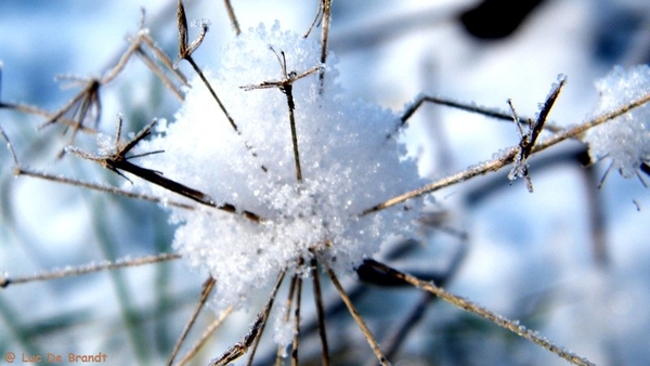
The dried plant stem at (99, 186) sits 14.2cm from the camera.
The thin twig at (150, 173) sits 12.9cm from the camera.
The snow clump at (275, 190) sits 14.6cm from the camera.
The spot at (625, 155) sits 14.4cm from the camera.
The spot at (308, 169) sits 14.9cm from the camera.
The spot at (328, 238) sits 14.7cm from the camera.
